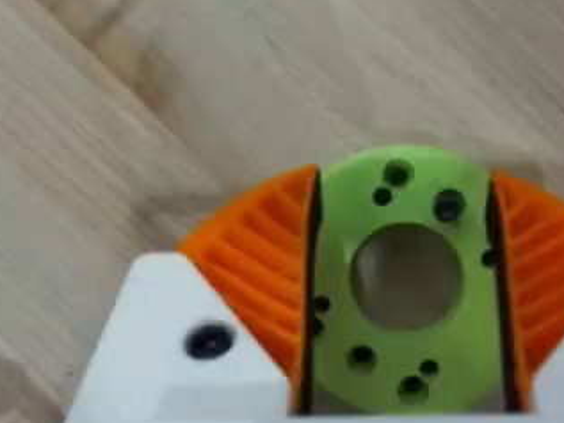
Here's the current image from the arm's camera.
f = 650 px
depth of the table at <32, 98>
Answer in metres. No need to be exact.

0.25 m.

Compute the norm of the vector from the green disc at <404, 278> to pixel <442, 79>. Answer in metres. No need to be exact.

0.07 m.

Please report the distance between the lens and the green disc at <404, 278>. Answer in metres. No need to be exact.

0.22 m.

depth check: pixel <306, 239> vs pixel <442, 79>, which is farther

Pixel <442, 79>.

distance from camera to pixel <408, 15>, in metres? No need to be exact.

0.23 m.

If you stretched a string from pixel <330, 219> straight to the table at <32, 98>, how long would it be, in metres? No need to be exact.

0.12 m.

Where along the depth axis is pixel <296, 128>, counting from the camera, in metres? No need to be exact.

0.23 m.

